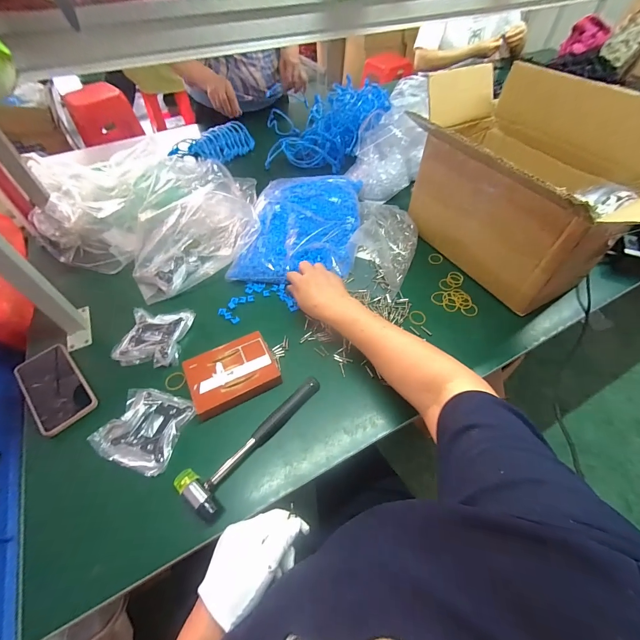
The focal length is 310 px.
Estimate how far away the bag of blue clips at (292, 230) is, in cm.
69.8
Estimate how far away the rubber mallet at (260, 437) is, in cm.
46.6
